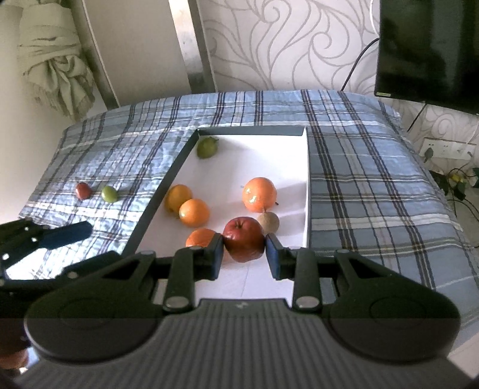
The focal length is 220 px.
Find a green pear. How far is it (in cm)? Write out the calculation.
Location: (207, 147)
Edge pixels: (207, 136), (207, 158)
Apparent span = 158 − 136 = 22 px
Real span ≈ 3.6 cm
Depth = focal length × real span / apparent span = 220 × 3.6 / 22 = 36.0 cm
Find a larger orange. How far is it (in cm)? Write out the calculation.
Location: (259, 194)
Edge pixels: (242, 195), (277, 195)
Apparent span = 277 − 242 = 35 px
Real span ≈ 3.8 cm
Depth = focal length × real span / apparent span = 220 × 3.8 / 35 = 23.9 cm
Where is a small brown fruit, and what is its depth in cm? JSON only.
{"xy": [268, 223], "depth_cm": 21.8}
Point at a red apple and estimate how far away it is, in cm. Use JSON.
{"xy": [244, 239], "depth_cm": 13.4}
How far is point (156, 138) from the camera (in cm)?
42.3
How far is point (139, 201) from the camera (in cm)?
30.4
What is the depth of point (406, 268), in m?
0.172
